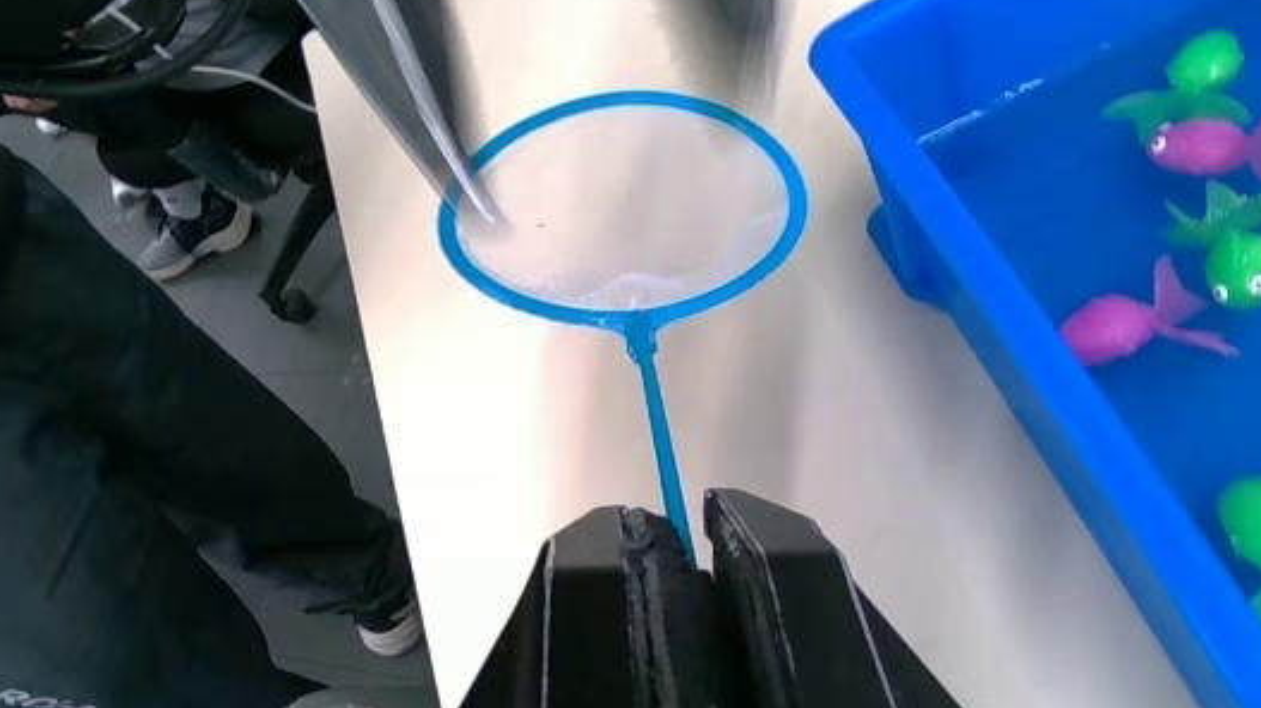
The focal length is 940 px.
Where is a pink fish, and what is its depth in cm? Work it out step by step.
Position in the image: (1113, 326)
Endpoints: (1106, 362), (1204, 302)
Size in pixels = sqrt((1204 - 1106)**2 + (362 - 302)**2) = 115 px
Actual size ~ 3.0 cm
Distance = focal length * actual size / size in pixels = 940 * 3.0 / 115 = 24.5 cm
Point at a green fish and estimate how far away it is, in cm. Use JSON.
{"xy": [1245, 264], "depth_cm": 22.5}
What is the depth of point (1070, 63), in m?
0.272
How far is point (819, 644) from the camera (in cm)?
6.6
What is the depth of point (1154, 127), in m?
0.259
